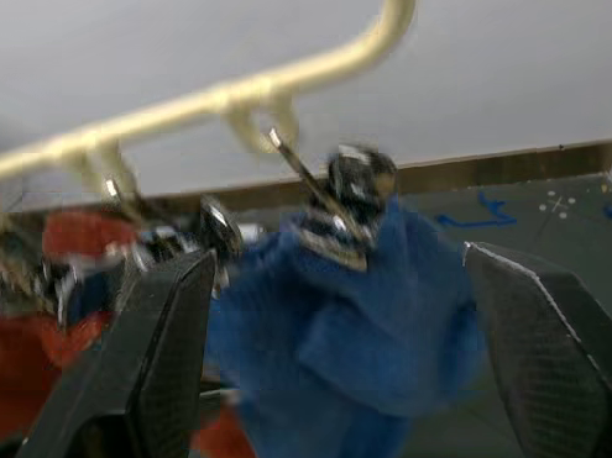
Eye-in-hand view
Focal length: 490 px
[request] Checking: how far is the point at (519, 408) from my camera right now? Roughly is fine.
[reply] about 83 mm
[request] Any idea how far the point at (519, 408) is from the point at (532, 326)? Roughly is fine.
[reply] about 15 mm
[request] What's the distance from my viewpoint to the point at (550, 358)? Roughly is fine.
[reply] about 73 mm
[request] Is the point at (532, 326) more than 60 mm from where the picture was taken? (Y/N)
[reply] Y
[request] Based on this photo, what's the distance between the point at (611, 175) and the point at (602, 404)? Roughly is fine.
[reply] about 1163 mm
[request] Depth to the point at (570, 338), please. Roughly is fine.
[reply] about 69 mm
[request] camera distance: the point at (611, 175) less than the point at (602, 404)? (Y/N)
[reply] N
